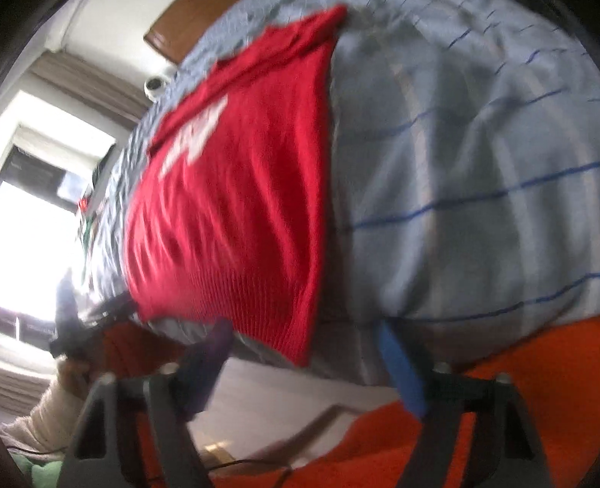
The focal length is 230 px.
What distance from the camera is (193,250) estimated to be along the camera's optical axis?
0.509ft

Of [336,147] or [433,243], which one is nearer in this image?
[433,243]

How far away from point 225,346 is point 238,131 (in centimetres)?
14.8

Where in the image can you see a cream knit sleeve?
(53,412)

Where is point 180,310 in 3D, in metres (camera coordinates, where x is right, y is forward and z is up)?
(-0.100, 0.173, -0.054)

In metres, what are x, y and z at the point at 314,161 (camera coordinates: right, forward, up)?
(0.008, 0.117, 0.043)

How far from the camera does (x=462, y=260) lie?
71 millimetres

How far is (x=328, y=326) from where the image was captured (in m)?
0.115

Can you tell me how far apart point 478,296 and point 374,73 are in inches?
5.43

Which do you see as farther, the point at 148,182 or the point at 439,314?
the point at 148,182

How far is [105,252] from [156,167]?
28.4 centimetres

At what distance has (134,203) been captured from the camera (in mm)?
283

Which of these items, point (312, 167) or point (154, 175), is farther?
point (154, 175)

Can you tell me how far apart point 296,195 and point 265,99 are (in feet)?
0.323

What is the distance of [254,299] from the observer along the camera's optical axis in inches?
4.95

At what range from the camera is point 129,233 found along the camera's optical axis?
262 millimetres

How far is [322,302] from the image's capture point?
0.114 meters

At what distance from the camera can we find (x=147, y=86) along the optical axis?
4.986 ft
